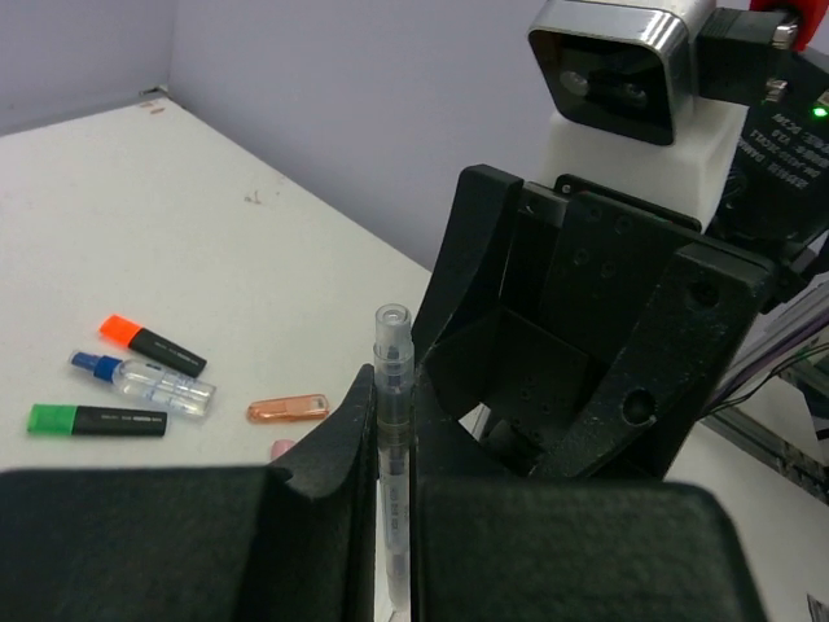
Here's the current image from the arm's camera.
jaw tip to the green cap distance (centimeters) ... 42.0
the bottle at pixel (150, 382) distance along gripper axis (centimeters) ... 19.0
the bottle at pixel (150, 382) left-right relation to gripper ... left
